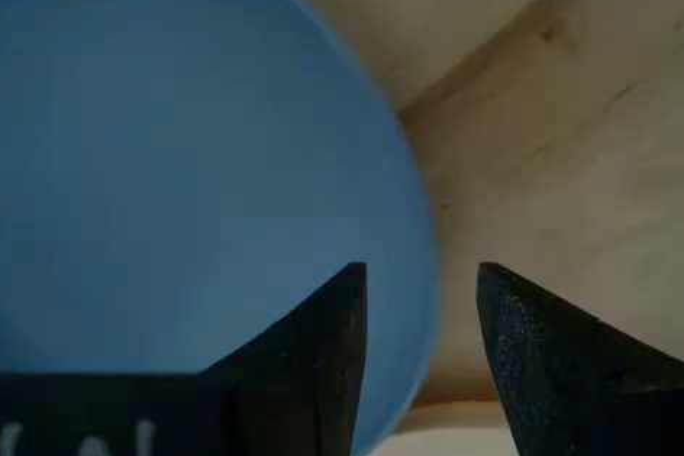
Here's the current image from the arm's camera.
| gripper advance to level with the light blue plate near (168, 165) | 5.3 centimeters |
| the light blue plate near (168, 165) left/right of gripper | left |
